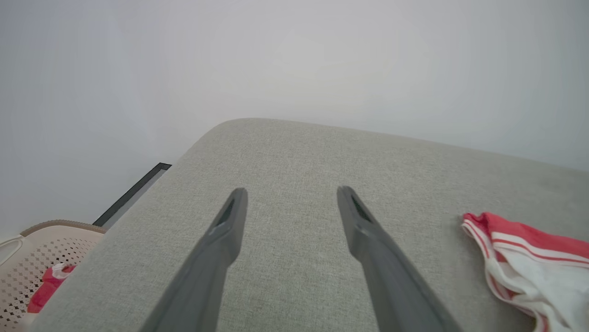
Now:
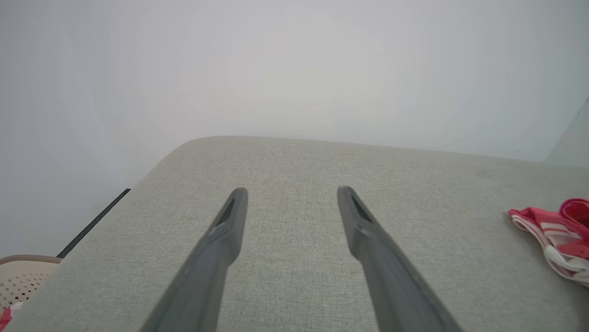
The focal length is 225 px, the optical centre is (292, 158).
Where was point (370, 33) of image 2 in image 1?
[430, 15]
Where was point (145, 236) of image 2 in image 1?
[186, 220]
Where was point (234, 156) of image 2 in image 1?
[274, 142]
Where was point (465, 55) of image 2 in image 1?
[537, 46]
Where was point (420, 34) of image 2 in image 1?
[489, 19]
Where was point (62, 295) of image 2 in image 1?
[105, 274]
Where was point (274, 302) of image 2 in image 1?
[323, 309]
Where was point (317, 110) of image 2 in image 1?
[359, 97]
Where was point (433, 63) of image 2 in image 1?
[498, 53]
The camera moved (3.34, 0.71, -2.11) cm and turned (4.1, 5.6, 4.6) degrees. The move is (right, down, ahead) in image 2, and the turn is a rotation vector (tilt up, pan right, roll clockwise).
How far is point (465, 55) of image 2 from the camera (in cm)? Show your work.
In image 1: (537, 46)
Lens distortion: too large to triangulate
Estimated depth ≈ 51.7 cm
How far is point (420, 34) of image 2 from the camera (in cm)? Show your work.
In image 1: (489, 19)
Lens distortion: too large to triangulate
Estimated depth ≈ 49.7 cm
